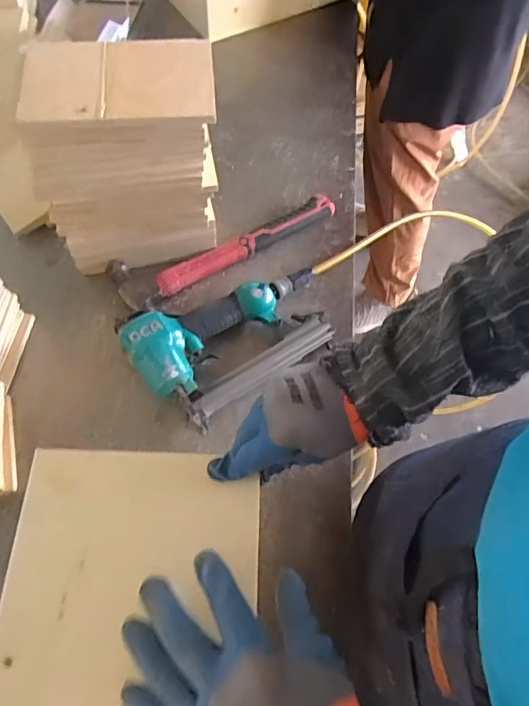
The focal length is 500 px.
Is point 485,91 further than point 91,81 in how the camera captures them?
Yes

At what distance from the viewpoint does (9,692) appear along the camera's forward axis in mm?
375

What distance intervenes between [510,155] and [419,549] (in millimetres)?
1967

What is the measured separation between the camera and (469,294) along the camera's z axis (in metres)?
0.381

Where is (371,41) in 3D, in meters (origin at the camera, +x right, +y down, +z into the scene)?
(0.262, -0.763, 1.235)

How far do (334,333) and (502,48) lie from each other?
1.017 meters

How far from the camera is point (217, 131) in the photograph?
2.686ft

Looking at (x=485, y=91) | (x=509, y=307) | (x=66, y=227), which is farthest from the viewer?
(x=485, y=91)

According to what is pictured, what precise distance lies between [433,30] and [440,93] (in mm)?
235

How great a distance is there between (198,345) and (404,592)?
1.137 ft

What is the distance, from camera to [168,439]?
23.46 inches

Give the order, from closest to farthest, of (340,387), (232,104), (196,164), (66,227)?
(340,387), (196,164), (66,227), (232,104)

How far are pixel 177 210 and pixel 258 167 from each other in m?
0.238

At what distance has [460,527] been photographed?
38.5 centimetres

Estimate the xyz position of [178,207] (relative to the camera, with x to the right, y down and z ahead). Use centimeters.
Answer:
(-10.3, -17.5, 60.5)

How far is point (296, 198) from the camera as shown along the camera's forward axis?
779mm

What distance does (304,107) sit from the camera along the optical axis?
0.830 m

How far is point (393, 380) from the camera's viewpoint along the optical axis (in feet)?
1.282

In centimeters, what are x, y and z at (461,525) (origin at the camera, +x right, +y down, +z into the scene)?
(15.1, 13.2, 38.5)

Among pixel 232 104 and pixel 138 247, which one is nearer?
pixel 138 247

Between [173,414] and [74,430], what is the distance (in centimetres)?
12.2

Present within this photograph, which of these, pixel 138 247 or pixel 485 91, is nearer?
pixel 138 247

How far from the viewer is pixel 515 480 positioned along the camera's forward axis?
0.316 metres
